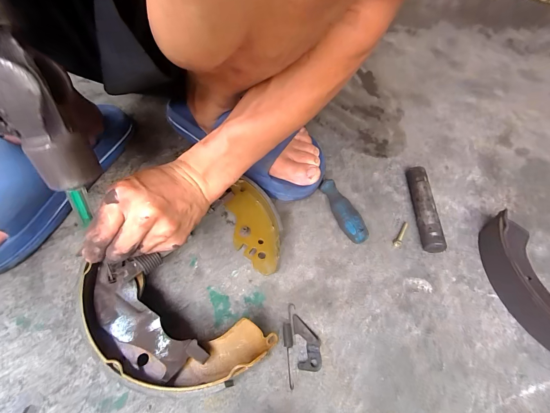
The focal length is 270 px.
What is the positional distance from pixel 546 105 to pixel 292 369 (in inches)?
26.10

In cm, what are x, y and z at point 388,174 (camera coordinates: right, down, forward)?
(17.0, -4.8, 41.2)

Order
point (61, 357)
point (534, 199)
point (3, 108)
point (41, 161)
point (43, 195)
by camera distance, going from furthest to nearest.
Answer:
point (534, 199)
point (43, 195)
point (61, 357)
point (41, 161)
point (3, 108)

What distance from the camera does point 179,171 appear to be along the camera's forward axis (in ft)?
0.904

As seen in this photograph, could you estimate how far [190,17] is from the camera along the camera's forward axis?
0.142 metres

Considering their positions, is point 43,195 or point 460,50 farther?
point 460,50

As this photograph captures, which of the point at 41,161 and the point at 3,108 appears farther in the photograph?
the point at 41,161

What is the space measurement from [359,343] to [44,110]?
326 mm

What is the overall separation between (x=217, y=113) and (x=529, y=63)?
2.402 ft

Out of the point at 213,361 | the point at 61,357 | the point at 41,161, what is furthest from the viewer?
the point at 61,357

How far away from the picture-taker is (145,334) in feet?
0.834

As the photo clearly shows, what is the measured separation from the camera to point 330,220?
36.5cm

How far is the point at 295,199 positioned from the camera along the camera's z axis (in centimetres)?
37.7

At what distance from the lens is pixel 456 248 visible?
34.6 centimetres

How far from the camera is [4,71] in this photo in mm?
155

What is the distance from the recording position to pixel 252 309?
0.987 ft

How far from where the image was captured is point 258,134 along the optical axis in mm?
272

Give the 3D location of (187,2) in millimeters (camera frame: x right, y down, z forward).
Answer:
(-43, -100, 134)

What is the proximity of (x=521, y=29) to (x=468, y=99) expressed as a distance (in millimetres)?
424

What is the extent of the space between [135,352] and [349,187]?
319mm

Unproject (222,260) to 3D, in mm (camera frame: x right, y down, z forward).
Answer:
(-63, 65, 331)

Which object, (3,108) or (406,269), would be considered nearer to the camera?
(3,108)

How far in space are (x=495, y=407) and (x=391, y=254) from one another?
0.165 metres
